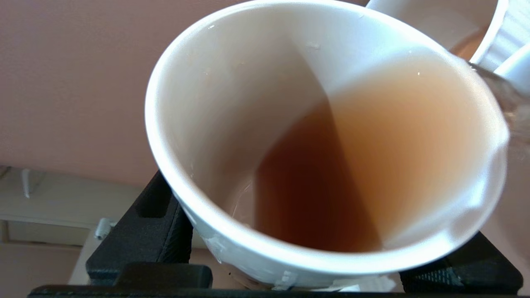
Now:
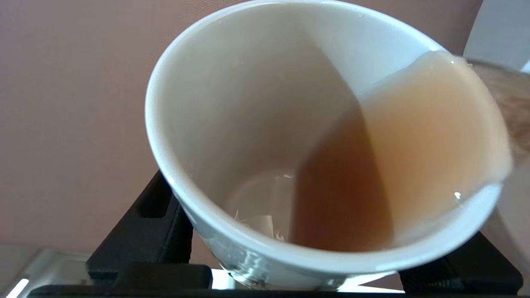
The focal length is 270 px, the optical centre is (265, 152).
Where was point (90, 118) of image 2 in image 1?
[44, 33]
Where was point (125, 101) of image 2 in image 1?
[83, 22]
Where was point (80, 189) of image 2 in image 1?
[28, 106]
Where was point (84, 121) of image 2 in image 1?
[37, 36]
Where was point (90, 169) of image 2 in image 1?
[40, 87]
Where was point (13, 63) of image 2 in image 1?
out of view
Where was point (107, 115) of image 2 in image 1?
[63, 33]
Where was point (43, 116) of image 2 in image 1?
out of view
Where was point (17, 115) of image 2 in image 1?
out of view
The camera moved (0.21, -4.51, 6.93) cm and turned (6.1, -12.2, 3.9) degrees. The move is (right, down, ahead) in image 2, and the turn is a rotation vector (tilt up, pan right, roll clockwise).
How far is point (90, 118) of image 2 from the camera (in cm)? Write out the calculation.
Same point in image 1: (44, 33)
Lens distortion: small
Without the rotation = (44, 33) rotated by (-6.1, 12.2, -3.9) degrees = (127, 90)
Shift in x = 127 - 90 = 37 px
Pixels from centre = 127 - 265 = -138 px
Depth = (focal length * move right - pixels from centre * move ahead) / shift = (270 * 0.21 - (-138) * 6.93) / 37 = (56.7 - (-956.34)) / 37 = 1013.04 / 37 = 27.4 cm
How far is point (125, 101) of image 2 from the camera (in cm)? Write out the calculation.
Same point in image 1: (83, 22)
Lens distortion: small
Without the rotation = (83, 22) rotated by (-6.1, 12.2, -3.9) degrees = (156, 76)
Shift in x = 156 - 125 = 31 px
Pixels from centre = 156 - 265 = -109 px
Depth = (focal length * move right - pixels from centre * move ahead) / shift = (270 * 0.21 - (-109) * 6.93) / 31 = (56.7 - (-755.37)) / 31 = 812.07 / 31 = 26.2 cm
